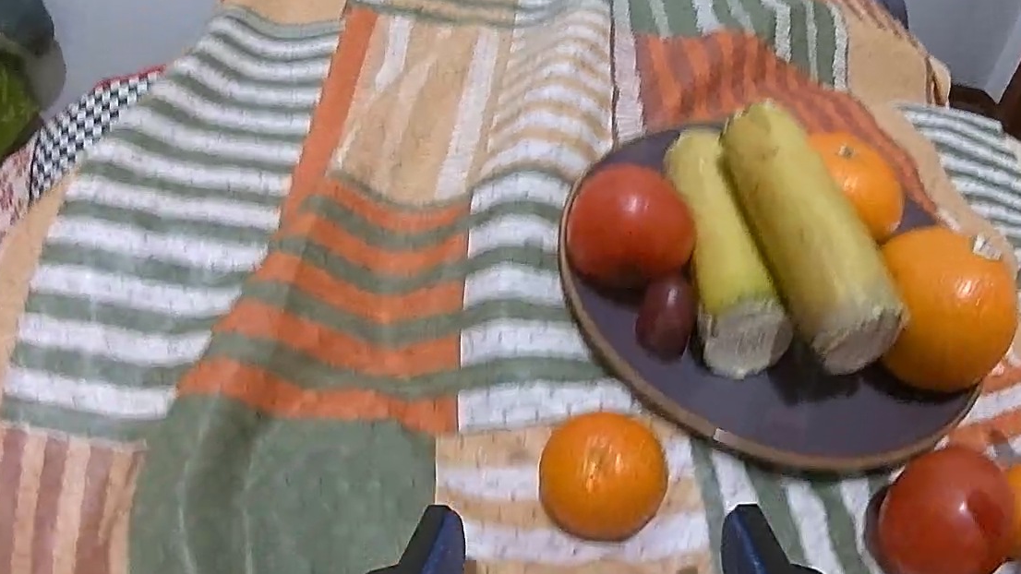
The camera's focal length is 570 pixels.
Since the red tomato at [628, 223] won't move, the dark round plate at [789, 415] must go to the left in the image to meet it.
Carrying the dark round plate at [789, 415] to the large stickered orange at [951, 309] means a horizontal move to the right in the frame.
Carrying the dark grape to the large stickered orange at [951, 309] means a horizontal move to the right in the frame.
Along the image's vertical axis, the dark round plate at [789, 415] is displaced from the large stickered orange at [951, 309] in this direction: down.
Vertical direction in the photo, the dark round plate at [789, 415] to the dark grape: up.
